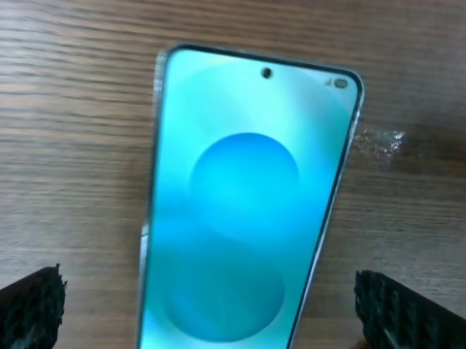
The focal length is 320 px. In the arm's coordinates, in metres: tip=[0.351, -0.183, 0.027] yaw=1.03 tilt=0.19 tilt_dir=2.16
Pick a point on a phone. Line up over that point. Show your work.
Phone: at (245, 194)
Spot straight below the gripper: (208, 243)
Error right in the image ≈ 0.014 m
Error up in the image ≈ 0.020 m
Image right, in the arm's axes = (cos(yaw), sin(yaw)) = (cos(1.03), sin(1.03)) = (0.515, 0.857)
Image up, in the arm's axes = (-sin(yaw), cos(yaw)) = (-0.857, 0.515)
Move = error right · image right + error up · image up = 0.014 · (0.515, 0.857) + 0.020 · (-0.857, 0.515) = (-0.010, 0.022) m
Target = tip + move = (0.351, -0.183) + (-0.010, 0.022) = (0.341, -0.161) m
Length of the move = √((-0.010)² + 0.022²) = 0.024 m
Lined up before the move (within 0.02 m)? 0.024 ≥ 0.02, so no
